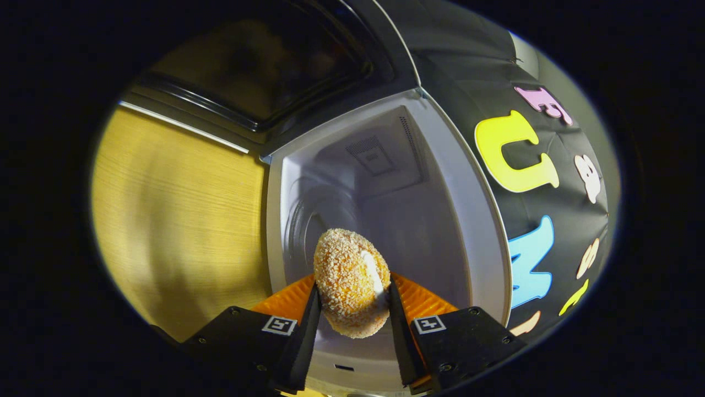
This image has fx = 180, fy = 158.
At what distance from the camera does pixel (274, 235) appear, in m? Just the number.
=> 0.17
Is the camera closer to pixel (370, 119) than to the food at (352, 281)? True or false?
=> False.
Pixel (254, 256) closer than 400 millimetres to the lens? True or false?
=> True.
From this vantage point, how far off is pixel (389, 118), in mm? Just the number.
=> 162
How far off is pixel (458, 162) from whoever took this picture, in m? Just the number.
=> 0.11
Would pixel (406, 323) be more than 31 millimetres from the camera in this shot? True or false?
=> True.
